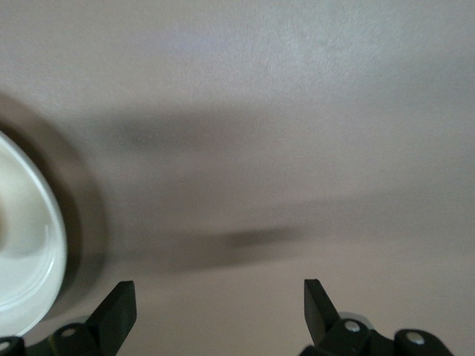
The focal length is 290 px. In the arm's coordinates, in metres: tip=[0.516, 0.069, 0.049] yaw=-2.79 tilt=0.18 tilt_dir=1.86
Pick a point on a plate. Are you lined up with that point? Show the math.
Plate: pixel (33, 254)
Spot straight below the gripper: (224, 237)
Offset right in the image: about -0.143 m
Offset up in the image: about -0.010 m
Image right, in the arm's axes = (cos(yaw), sin(yaw)) = (cos(-2.79), sin(-2.79)) = (-0.939, -0.344)
Image up, in the arm's axes = (-sin(yaw), cos(yaw)) = (0.344, -0.939)
Move = offset right * image right + offset up * image up = -0.143 * (-0.939, -0.344) + (-0.010) * (0.344, -0.939) = (0.131, 0.059) m
Target = tip + move = (0.516, 0.069) + (0.131, 0.059) = (0.647, 0.128) m
Distance to move = sqrt(0.131^2 + 0.059^2) = 0.144 m
Lined up (within 0.02 m)? 0.144 >= 0.02, so no
